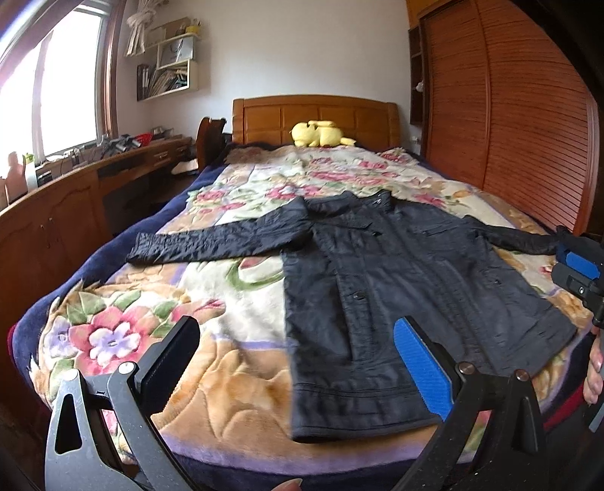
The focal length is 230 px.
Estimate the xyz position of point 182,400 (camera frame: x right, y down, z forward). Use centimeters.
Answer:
(-10.9, 14.1, 17.1)

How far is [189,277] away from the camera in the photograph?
390 millimetres

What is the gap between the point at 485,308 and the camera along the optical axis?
0.865 feet

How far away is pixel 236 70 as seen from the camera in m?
1.480

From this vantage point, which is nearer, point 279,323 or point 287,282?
point 279,323

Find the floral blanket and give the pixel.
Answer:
[211,303]

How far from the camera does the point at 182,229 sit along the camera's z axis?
0.569 meters

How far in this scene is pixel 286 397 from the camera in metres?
0.189

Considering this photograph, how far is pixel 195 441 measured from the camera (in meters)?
0.134

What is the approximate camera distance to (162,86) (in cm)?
134.1

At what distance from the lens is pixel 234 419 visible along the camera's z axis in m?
0.159

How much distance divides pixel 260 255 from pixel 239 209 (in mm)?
289

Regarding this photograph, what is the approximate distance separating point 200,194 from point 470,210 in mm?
1025

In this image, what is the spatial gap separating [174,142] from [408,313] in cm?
191.9

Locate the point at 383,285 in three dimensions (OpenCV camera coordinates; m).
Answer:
(0.129, 0.048, 0.328)

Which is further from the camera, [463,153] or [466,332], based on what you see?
[463,153]

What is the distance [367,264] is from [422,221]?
30.3 cm

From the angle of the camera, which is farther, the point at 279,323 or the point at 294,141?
the point at 294,141
